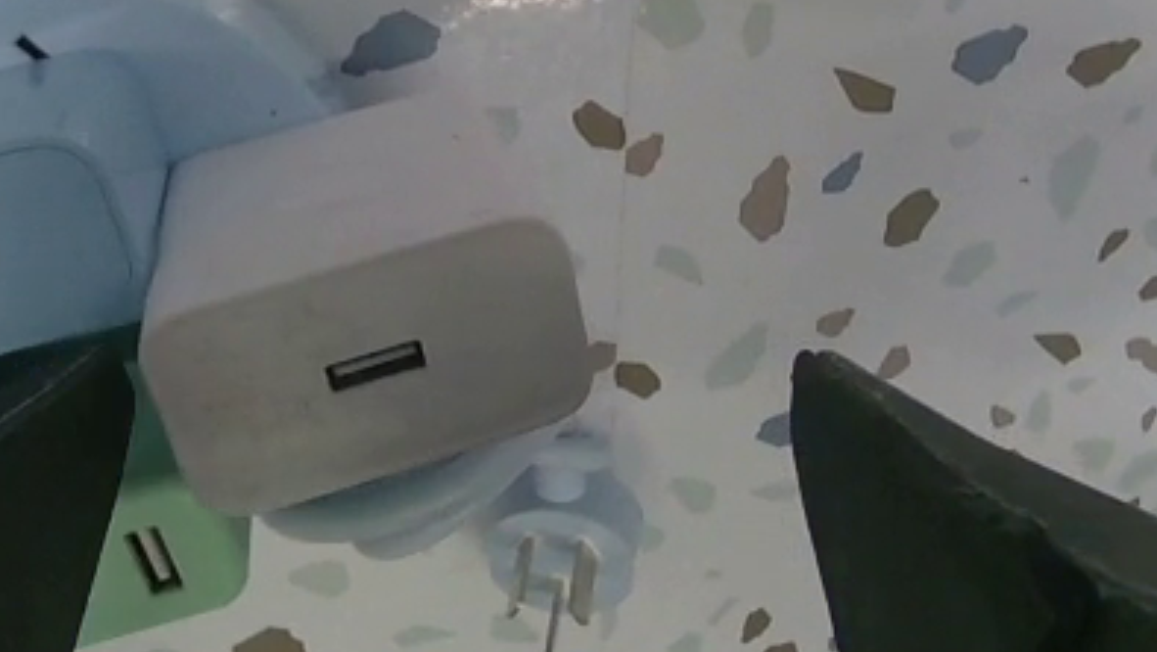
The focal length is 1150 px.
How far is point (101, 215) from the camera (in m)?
0.144
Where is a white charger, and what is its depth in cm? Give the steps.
Position in the image: (365, 312)
Edge pixels: (139, 361), (558, 237)
Size in the image = √((558 - 139)² + (361 - 237)²) = 437 px
Actual size ≈ 5.3 cm
Distance from the camera = focal length × actual size / size in the image = 1150 × 5.3 / 437 = 13.9 cm
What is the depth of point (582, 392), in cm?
15.1
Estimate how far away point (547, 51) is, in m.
0.229
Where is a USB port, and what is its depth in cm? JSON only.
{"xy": [403, 356], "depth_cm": 14.4}
